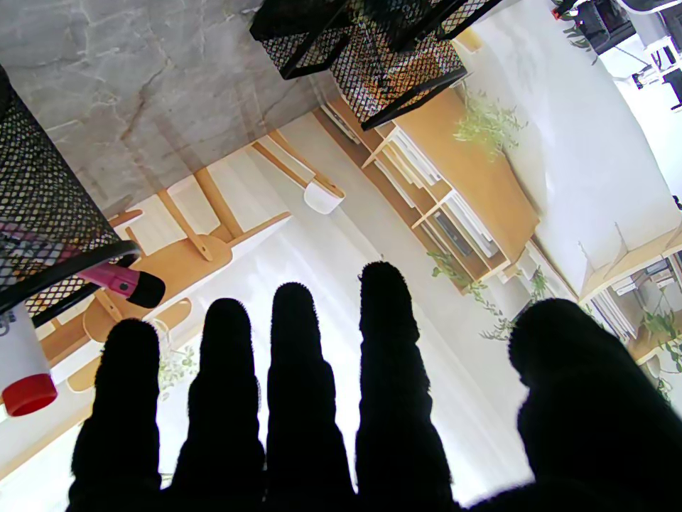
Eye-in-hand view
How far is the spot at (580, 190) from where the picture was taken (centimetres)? 74.8cm.
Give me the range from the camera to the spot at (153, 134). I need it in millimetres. 308mm.
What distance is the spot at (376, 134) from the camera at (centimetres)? 58.5cm.
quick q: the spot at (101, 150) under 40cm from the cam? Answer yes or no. Yes.
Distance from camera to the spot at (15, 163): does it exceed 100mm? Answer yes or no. Yes.
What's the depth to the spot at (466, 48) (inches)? 27.7in.
